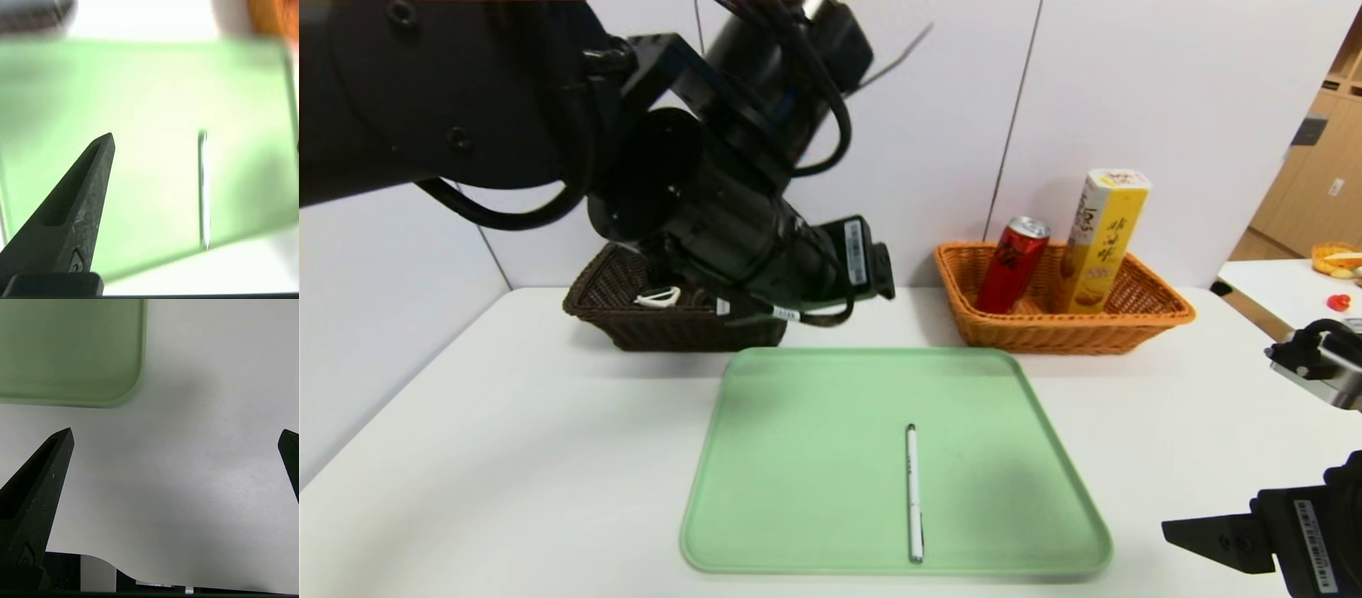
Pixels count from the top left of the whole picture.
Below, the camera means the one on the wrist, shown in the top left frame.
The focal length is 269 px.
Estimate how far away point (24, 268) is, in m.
0.062
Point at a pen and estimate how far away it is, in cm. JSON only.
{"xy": [204, 191], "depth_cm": 33.8}
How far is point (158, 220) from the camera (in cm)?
31.9
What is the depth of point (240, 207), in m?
0.360
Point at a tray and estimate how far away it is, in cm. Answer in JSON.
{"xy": [46, 104], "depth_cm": 28.0}
